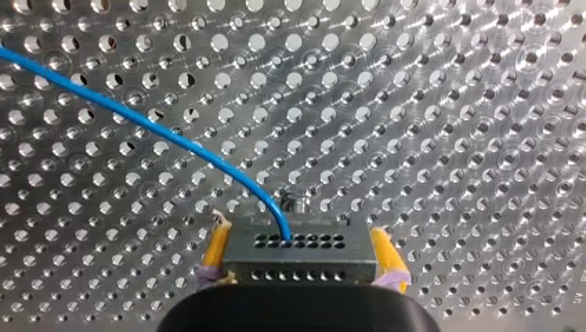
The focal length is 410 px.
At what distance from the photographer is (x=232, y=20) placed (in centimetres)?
22.1

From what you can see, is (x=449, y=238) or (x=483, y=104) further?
(x=449, y=238)

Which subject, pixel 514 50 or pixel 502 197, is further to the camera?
pixel 502 197

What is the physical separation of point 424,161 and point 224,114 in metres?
0.125

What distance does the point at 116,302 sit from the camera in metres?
0.300

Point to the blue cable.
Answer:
(145, 125)

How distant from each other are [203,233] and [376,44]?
160 mm

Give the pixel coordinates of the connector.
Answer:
(297, 255)

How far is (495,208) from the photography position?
27.0 cm

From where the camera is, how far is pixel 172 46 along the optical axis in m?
0.227

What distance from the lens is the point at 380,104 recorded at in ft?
0.789

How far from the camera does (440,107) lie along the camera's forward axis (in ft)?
0.793

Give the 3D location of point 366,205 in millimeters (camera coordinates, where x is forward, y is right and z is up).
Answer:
(268, 47, -18)

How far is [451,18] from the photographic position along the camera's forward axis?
0.221 m

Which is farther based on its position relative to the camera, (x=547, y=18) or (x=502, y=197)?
(x=502, y=197)

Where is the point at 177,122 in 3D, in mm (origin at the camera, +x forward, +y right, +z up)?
(244, -69, 32)

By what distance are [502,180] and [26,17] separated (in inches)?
11.34

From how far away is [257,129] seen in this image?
24.6 cm

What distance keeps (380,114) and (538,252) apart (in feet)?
0.496
